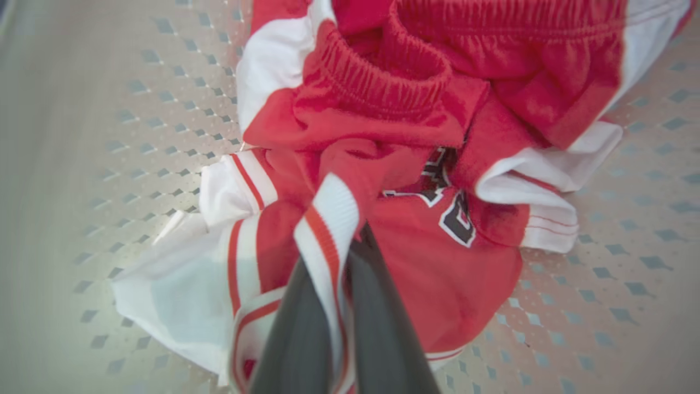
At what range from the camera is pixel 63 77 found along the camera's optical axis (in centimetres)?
8.6

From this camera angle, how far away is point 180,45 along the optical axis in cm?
12.1

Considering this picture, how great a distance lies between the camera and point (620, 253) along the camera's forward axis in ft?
0.346

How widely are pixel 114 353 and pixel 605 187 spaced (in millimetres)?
244

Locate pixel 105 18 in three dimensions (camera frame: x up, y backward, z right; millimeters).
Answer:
(60, -88, -86)

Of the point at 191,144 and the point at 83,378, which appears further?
the point at 191,144

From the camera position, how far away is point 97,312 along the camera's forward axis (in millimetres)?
121

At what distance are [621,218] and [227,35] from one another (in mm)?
211

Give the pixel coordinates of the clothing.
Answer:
(383,93)

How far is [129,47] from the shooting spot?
0.101m

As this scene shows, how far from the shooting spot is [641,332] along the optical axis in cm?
8.8

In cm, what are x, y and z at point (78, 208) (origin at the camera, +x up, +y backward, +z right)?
(-0.9, -11.2, -12.0)

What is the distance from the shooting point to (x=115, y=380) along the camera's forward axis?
11.1 centimetres

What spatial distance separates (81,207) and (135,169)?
2.9 cm

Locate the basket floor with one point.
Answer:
(629, 284)

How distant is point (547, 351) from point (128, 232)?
0.712ft

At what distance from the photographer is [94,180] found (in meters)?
0.114

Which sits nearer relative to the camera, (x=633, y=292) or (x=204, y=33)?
(x=633, y=292)

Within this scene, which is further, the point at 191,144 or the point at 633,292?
the point at 191,144
